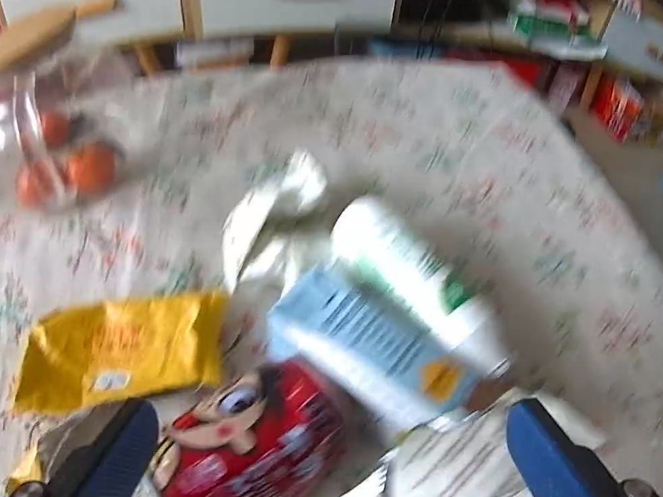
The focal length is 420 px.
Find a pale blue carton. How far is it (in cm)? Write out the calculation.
Location: (373, 334)
Edges: (280, 299), (463, 406)
Size in pixels = √((463 - 280)² + (406 - 299)²) = 212 px
Physical size ≈ 9.0 cm
Distance from the camera = focal length · physical size / size in pixels = 420 · 9.0 / 212 = 17.8 cm
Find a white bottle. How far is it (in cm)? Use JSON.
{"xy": [414, 273], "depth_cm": 19.5}
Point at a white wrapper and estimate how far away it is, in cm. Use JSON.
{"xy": [448, 490], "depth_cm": 15.3}
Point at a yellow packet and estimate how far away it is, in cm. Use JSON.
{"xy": [121, 348], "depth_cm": 20.2}
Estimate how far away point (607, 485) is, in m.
0.063
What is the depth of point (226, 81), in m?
0.344
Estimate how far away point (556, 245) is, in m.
0.278
